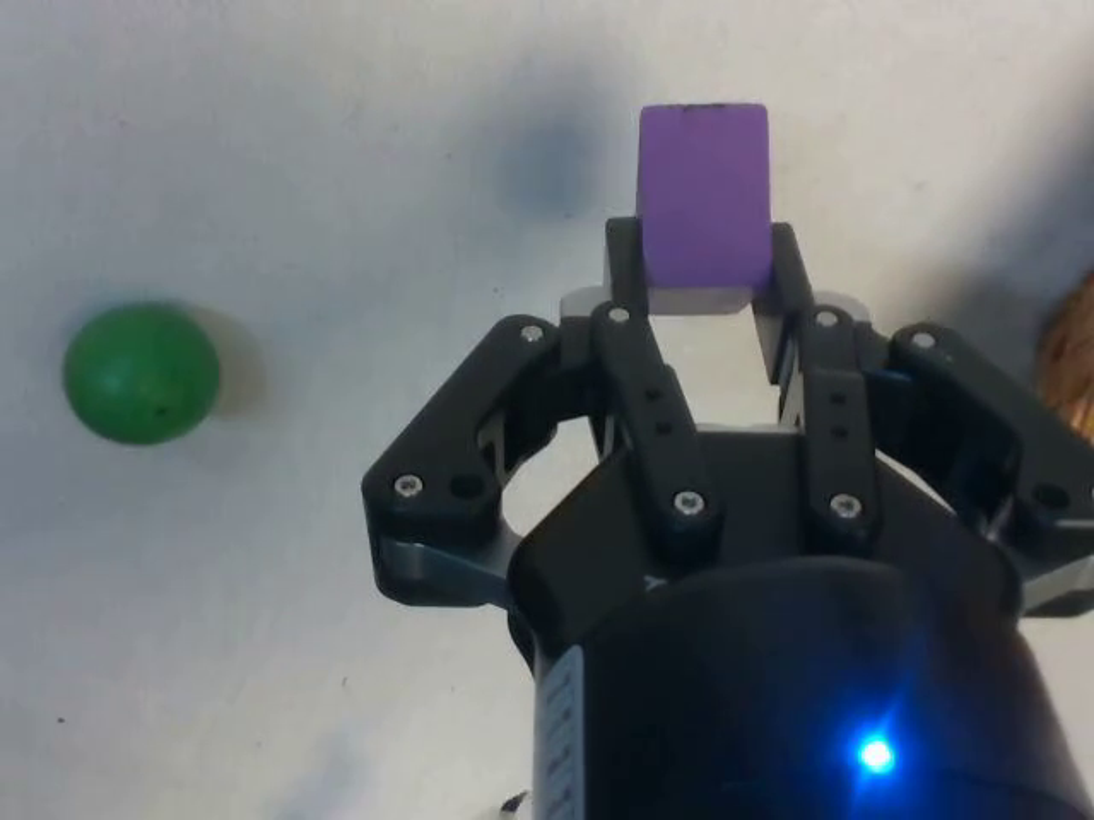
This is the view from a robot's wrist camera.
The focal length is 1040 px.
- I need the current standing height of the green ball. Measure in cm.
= 4.3
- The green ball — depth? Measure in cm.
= 30.0
